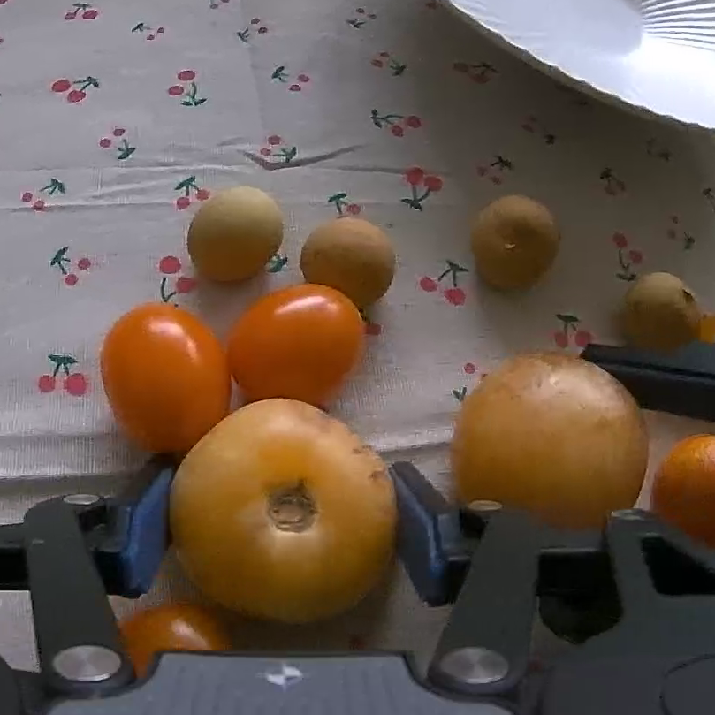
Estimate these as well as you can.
Query: Does the big yellow-orange fruit at (280, 504) measure under 0.78 inches across? (yes/no)
Result: no
Query: Pick the cherry-print cloth at (49, 72) as your reference: is the big yellow-orange fruit at (280, 504) to the left or to the right in the frame?
Result: right
Query: Hey, in this wrist-cam shot, is the big yellow-orange fruit at (280, 504) down or up from the cherry-print cloth at (49, 72)?
Result: down
Query: Seen from the camera, does the cherry-print cloth at (49, 72) appear farther or closer than the big yellow-orange fruit at (280, 504)?
Result: farther
